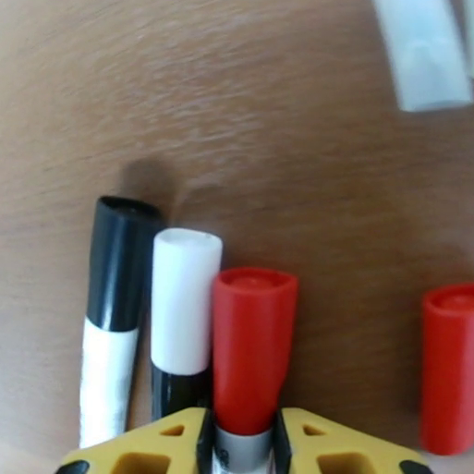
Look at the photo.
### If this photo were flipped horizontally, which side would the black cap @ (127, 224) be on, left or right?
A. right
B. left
A

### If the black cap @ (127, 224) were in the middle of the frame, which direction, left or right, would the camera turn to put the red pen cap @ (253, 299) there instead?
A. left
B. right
B

